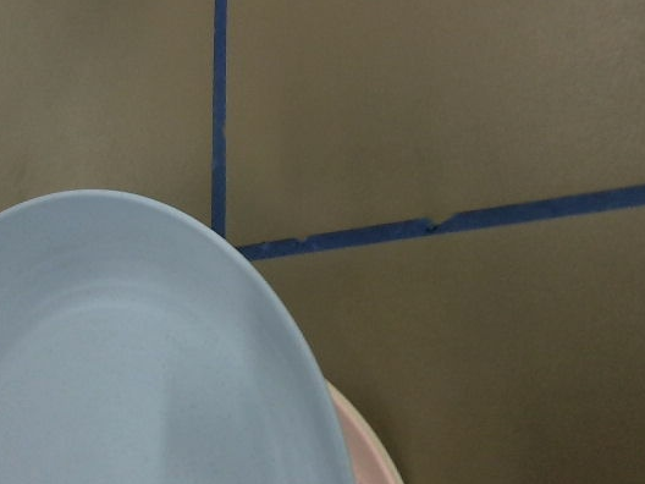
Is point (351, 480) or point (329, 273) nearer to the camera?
point (351, 480)

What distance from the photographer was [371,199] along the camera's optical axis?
29.3 centimetres

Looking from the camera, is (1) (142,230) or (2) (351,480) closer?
(2) (351,480)

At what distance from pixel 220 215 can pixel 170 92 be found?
100mm

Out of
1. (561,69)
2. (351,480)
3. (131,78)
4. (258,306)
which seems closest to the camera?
(351,480)

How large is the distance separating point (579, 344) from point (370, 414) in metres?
0.096

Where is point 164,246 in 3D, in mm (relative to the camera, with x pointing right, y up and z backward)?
(-54, -1, -192)

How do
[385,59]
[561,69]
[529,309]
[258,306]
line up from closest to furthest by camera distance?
[258,306] → [529,309] → [561,69] → [385,59]

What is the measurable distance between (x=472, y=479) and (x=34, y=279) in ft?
0.639

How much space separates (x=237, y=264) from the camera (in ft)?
0.588

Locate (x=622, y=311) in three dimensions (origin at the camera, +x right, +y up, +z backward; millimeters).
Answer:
(125, -29, -241)

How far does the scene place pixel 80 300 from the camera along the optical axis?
208mm

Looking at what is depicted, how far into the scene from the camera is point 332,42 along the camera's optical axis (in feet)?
1.078

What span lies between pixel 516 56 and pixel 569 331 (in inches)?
5.44

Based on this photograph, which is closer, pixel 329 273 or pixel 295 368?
pixel 295 368

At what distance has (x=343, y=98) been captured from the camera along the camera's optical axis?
31.6 centimetres

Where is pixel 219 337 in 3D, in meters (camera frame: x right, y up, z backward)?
(-0.035, -0.032, -0.190)

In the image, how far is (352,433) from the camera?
0.250 m

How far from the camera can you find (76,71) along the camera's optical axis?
402mm

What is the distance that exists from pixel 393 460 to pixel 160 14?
0.322 meters

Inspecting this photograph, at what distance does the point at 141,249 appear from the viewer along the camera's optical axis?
0.196 metres

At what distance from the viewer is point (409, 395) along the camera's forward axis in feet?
0.856

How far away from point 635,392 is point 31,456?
0.236 metres
